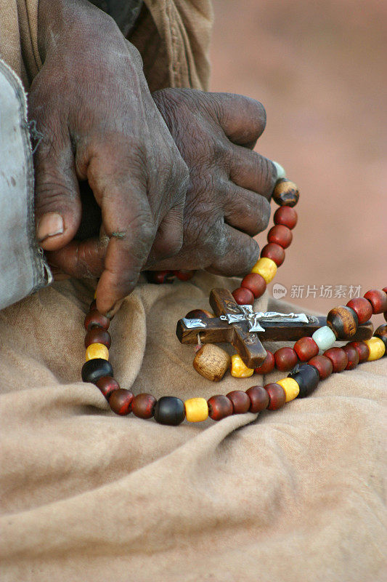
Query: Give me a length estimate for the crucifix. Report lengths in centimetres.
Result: 9.8
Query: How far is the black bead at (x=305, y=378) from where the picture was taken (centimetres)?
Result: 38.1
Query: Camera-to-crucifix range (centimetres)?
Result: 40.0
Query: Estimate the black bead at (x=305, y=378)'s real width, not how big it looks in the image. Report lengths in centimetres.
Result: 1.5
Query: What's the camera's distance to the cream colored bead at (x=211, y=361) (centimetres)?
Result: 38.5
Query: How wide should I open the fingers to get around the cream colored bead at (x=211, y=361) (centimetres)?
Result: 1.7
